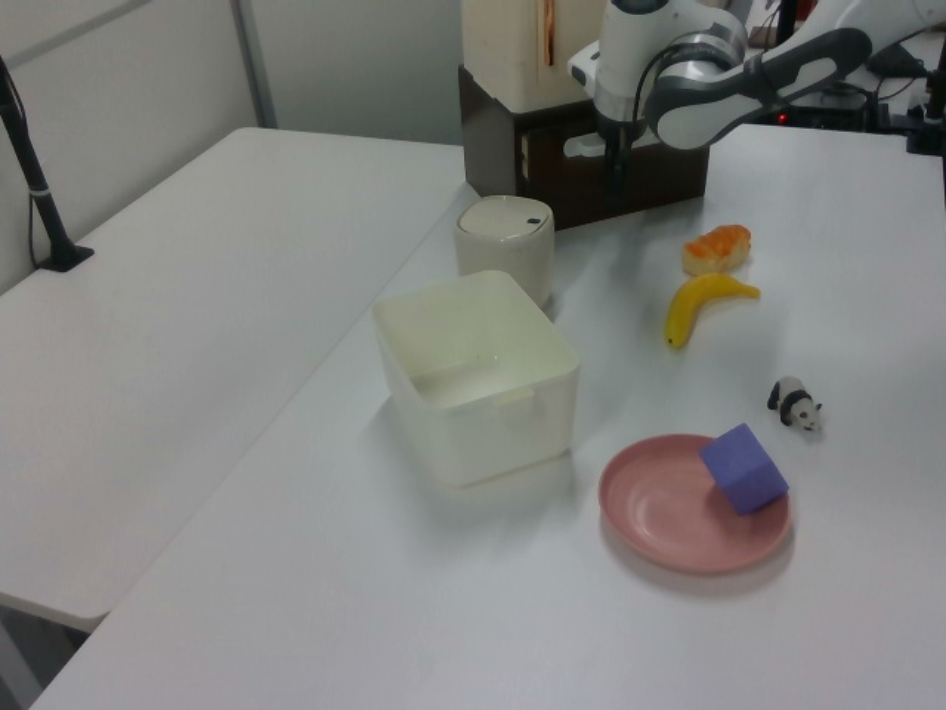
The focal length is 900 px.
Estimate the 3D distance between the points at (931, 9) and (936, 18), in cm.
1.7
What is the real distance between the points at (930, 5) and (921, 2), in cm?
0.9
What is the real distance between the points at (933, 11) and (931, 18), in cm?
1.2
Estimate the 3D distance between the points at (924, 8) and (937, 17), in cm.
2.0
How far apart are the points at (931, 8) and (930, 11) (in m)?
0.004
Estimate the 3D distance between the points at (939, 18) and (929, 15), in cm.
1.3
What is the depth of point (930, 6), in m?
0.90
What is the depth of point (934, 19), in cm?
91.6
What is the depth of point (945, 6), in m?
0.89
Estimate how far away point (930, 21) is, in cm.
91.8
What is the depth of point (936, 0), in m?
0.89
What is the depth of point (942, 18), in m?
0.91
